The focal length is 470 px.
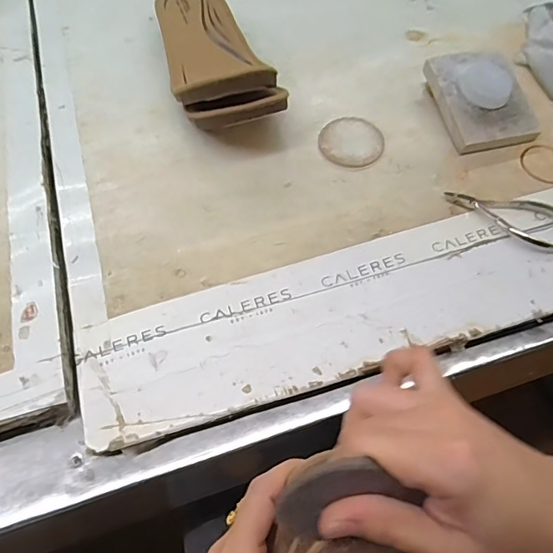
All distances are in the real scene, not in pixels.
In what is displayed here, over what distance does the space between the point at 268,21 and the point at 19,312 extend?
0.394m

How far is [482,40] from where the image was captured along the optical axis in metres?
0.512

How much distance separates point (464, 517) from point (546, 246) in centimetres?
26.8

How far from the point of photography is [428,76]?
455 mm

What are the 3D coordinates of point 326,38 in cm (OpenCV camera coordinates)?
(5.3, -25.2, 51.5)

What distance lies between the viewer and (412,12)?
0.542m

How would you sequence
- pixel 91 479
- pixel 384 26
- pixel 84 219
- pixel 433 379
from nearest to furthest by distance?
pixel 433 379
pixel 91 479
pixel 84 219
pixel 384 26

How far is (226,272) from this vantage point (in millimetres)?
371

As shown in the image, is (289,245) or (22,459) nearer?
(22,459)

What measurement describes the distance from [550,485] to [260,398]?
7.10 inches

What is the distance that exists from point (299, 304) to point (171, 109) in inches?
9.32

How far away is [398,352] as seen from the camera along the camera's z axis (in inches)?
9.46

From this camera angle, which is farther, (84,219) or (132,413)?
(84,219)

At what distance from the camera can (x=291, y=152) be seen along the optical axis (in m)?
0.435

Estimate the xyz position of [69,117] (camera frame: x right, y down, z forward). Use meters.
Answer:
(-0.193, -0.148, 0.463)

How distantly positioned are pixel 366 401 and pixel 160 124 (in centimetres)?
33.9

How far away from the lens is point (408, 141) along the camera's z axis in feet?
1.440

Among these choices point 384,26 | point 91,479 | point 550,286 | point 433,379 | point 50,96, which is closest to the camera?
point 433,379

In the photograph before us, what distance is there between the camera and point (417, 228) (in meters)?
0.390

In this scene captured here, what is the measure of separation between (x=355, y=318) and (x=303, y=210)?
10.7cm

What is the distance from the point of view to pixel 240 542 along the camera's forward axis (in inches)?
9.25

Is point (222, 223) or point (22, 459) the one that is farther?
point (222, 223)

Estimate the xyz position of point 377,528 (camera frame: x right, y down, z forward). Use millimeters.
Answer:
(42, 104, 190)
